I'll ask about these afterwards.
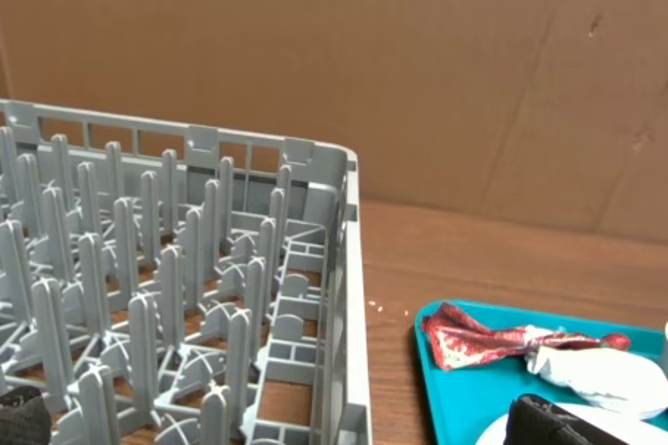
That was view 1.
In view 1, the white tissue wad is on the right.
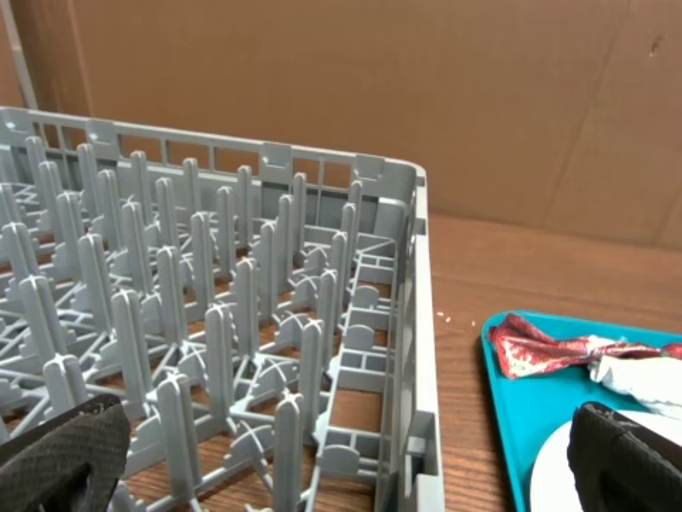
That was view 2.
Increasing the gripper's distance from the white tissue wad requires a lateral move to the left.
